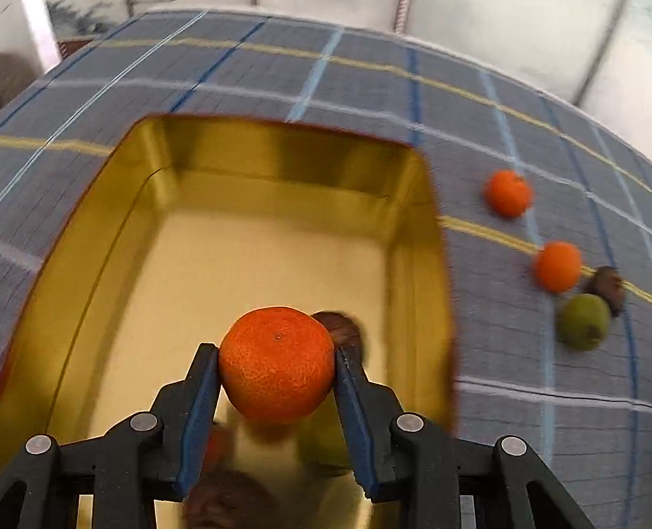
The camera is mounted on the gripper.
1. Length of the straight line joining the orange mandarin at (x=276, y=365) and the open tin at (x=215, y=240)? I need it in meters.
0.115
2. distance camera the open tin at (x=215, y=240)
I need it in meters.
0.200
3. Of the point at (x=406, y=113) and the orange mandarin at (x=276, y=365), which sits deeper in the scene?
point at (x=406, y=113)
4. Compute the depth of the point at (x=436, y=300) in camera coordinates. I need it in meters.
0.155
5. How far does the camera sit from the point at (x=381, y=449)? I need it in meters.
0.074
6. What's the length of the vector from the point at (x=381, y=449) to the point at (x=436, y=300)? I need it in meters.
0.092
